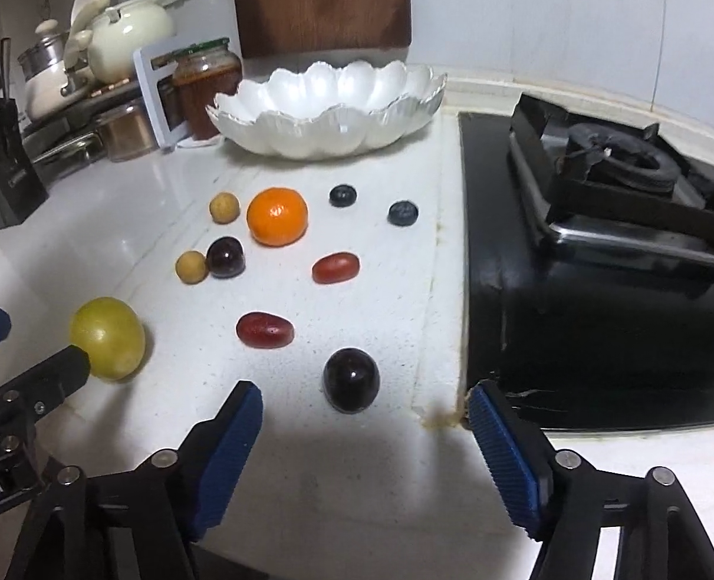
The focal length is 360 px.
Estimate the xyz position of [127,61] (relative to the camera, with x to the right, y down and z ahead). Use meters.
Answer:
(-0.352, -0.346, 0.388)

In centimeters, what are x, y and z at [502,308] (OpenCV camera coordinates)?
(8.1, 1.1, 19.2)

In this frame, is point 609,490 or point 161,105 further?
point 161,105

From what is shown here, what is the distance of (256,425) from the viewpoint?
4.15 inches

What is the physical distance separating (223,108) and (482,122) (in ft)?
1.09

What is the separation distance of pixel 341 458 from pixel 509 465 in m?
0.09

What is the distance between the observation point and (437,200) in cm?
29.1

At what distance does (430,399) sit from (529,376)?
50 mm

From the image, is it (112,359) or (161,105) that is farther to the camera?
(161,105)

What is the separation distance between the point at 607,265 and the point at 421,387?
0.536 feet

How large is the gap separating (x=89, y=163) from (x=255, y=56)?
0.38m

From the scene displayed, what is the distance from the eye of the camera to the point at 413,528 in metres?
0.12

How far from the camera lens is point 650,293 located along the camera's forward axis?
0.19m

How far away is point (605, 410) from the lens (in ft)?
0.45

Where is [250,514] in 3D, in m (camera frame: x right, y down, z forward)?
(-0.046, 0.096, 0.129)

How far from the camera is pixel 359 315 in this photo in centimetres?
20.8

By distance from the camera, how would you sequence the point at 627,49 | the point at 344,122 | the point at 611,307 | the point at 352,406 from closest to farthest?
the point at 352,406, the point at 611,307, the point at 344,122, the point at 627,49

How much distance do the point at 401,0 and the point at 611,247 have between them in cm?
41.6

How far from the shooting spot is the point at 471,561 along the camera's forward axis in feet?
0.35

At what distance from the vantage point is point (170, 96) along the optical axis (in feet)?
1.41

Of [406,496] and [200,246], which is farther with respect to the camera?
[200,246]

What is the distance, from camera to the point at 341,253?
22.7 cm

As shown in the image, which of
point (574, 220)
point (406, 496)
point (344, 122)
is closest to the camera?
point (406, 496)
